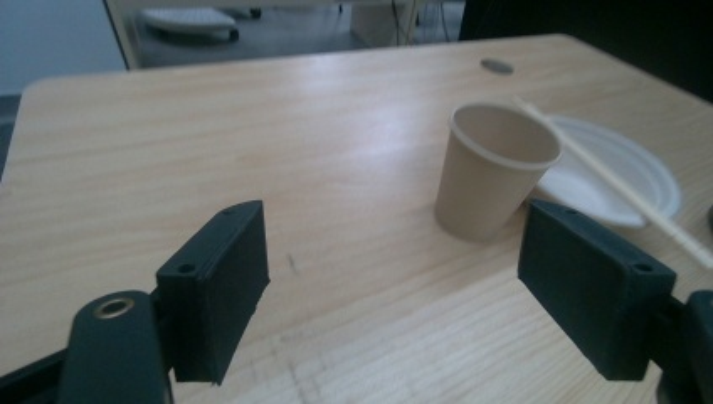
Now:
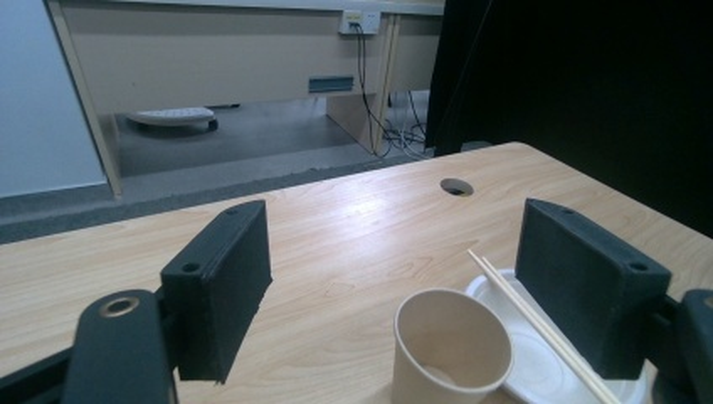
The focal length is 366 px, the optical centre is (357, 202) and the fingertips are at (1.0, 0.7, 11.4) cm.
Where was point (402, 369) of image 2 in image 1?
[454, 158]
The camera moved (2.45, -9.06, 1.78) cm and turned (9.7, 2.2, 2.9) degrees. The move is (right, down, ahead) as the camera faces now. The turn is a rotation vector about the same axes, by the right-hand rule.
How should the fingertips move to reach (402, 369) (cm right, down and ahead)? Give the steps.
Same point in image 1: (454, 158)
Lens distortion: small
Corrected for the turn = (454, 158) rotated by (-9.7, -2.2, -2.9) degrees = (438, 216)
Parallax in y = 216 − 369 = -153 px
Pixels from centre = 216 − 202 = 14 px
Depth = (focal length × move down − pixels from centre × move ahead) / parallax = (366 × (-9.06) − 14 × 1.78) / (-153) = (-3315.96 − 24.92) / (-153) = -3340.88 / (-153) = 21.8 cm
Right of the camera = (x − centre x) × depth / focal length = (402 − 357) × 21.8 / 366 = 2.7 cm
Down from the camera = (y − centre y) × depth / focal length = (369 − 202) × 21.8 / 366 = 9.9 cm
From the fingertips = (right, down, depth) − fingertips = (2.7, 9.9, 21.8) − (1.0, 0.7, 11.4) = (1.7, 9.2, 10.4) cm
Is that point where the fingertips would close? no
